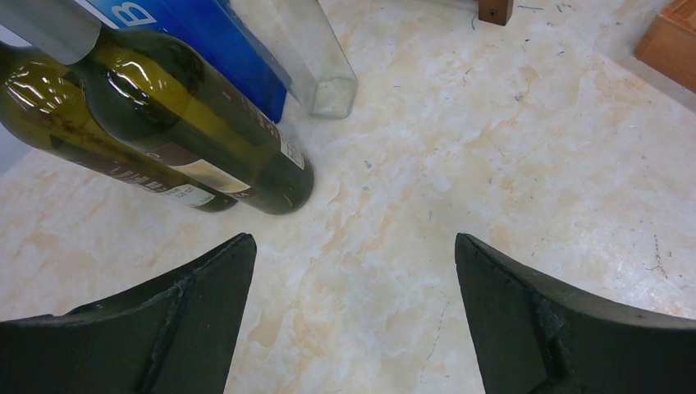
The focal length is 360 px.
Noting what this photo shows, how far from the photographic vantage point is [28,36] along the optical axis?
15.8cm

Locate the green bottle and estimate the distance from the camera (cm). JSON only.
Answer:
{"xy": [197, 123], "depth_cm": 21.7}

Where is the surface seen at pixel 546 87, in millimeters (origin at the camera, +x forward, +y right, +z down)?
(324, 177, -101)

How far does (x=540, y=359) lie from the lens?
8.0 centimetres

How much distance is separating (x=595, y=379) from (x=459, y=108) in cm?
31.2

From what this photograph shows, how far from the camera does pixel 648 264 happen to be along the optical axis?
26.1 centimetres

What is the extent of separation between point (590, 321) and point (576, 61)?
34.0 centimetres

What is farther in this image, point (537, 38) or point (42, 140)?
point (537, 38)

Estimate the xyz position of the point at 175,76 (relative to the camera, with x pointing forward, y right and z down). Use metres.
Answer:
(0.200, -0.101, -0.068)

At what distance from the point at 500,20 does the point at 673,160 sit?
198mm

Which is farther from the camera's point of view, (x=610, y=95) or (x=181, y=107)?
(x=610, y=95)

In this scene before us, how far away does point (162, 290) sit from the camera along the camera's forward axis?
0.285 feet

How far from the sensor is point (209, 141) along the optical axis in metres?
0.23

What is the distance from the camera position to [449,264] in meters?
0.30

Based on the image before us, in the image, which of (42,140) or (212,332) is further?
(42,140)

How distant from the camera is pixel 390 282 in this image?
1.035ft

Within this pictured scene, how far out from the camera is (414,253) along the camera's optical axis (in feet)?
1.04
